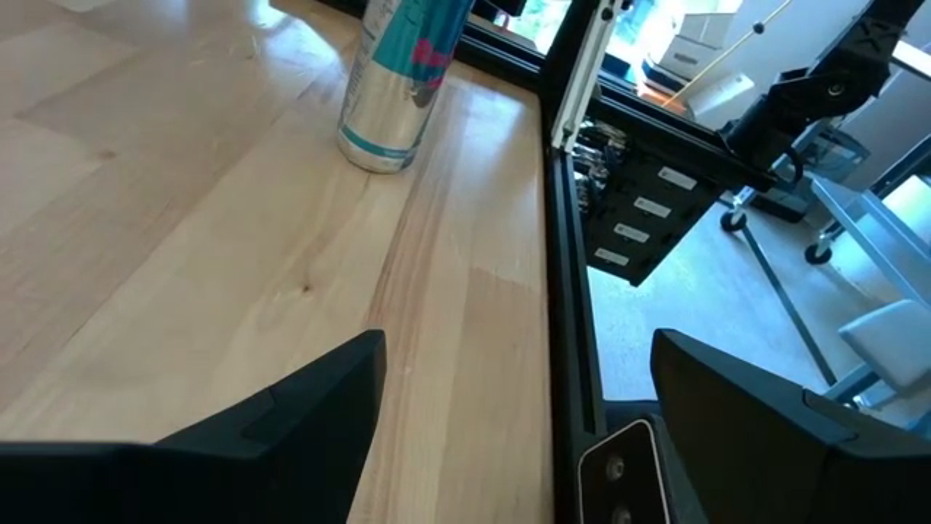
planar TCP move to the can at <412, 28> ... 41 mm to the left, 89 mm up
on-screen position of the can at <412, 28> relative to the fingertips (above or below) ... above
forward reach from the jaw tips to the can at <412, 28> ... 178 mm
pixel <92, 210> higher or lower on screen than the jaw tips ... higher
